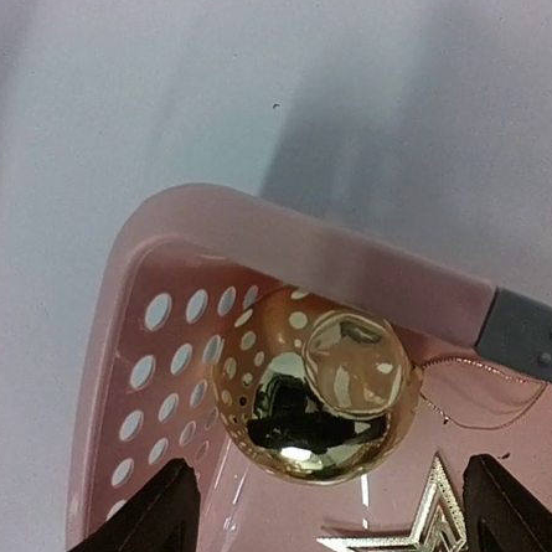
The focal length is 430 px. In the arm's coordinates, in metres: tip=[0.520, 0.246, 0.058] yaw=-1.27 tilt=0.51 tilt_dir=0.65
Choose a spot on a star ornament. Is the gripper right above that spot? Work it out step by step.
Star ornament: at (437, 537)
Going straight down, the gripper lands at: (335, 472)
Gap right in the picture ≈ 0.031 m
Gap up in the picture ≈ -0.052 m
Picture right, in the arm's axes = (cos(yaw), sin(yaw)) = (cos(-1.27), sin(-1.27)) = (0.296, -0.955)
Picture up, in the arm's axes = (-sin(yaw), cos(yaw)) = (0.955, 0.296)
Move = gap right * picture right + gap up * picture up = 0.031 * (0.296, -0.955) + (-0.052) * (0.955, 0.296) = (-0.040, -0.045) m
New position = tip + move = (0.520, 0.246) + (-0.040, -0.045) = (0.480, 0.201) m
Distance to move = sqrt((-0.040)^2 + (-0.045)^2) = 0.060 m
Lined up (within 0.02 m)? 0.060 >= 0.02, so no
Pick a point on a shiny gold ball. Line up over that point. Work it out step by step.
Shiny gold ball: at (315, 380)
Going straight down, the gripper lands at: (335, 472)
Gap right in the picture ≈ -0.003 m
Gap up in the picture ≈ 0.026 m
Picture right, in the arm's axes = (cos(yaw), sin(yaw)) = (cos(-1.27), sin(-1.27)) = (0.296, -0.955)
Picture up, in the arm's axes = (-sin(yaw), cos(yaw)) = (0.955, 0.296)
Move = gap right * picture right + gap up * picture up = -0.003 * (0.296, -0.955) + 0.026 * (0.955, 0.296) = (0.024, 0.011) m
New position = tip + move = (0.520, 0.246) + (0.024, 0.011) = (0.544, 0.257) m
Distance to move = sqrt(0.024^2 + 0.011^2) = 0.026 m
Lined up before the move (within 0.02 m)? 0.026 >= 0.02, so no
